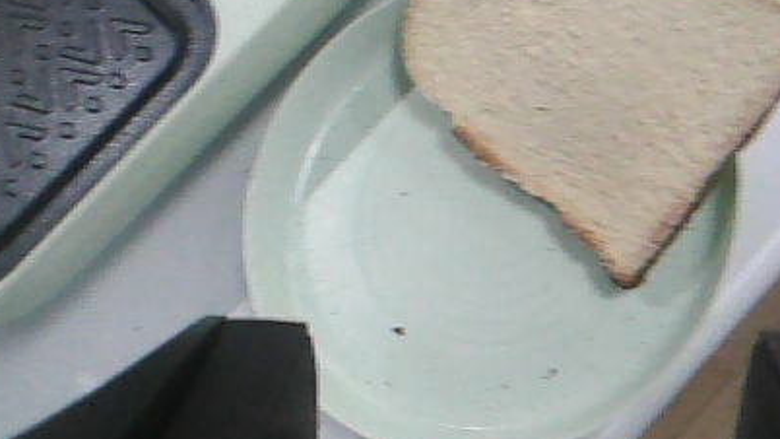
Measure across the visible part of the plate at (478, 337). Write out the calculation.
Physical span ≈ 17.2 cm
Edge pixels: (259, 154), (666, 363)
Span in the image = √((666 - 259)² + (363 - 154)²) = 458 px
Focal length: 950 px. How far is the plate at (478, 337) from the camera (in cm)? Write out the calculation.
Distance from the camera = focal length × physical span / span in the image = 950 × 17.2 / 458 = 35.7 cm
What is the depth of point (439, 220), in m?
0.366
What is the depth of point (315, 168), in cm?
37.8
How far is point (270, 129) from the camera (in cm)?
36.8
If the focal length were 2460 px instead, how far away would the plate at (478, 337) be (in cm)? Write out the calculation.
Distance from the camera = focal length × physical span / span in the image = 2460 × 17.2 / 458 = 92.4 cm
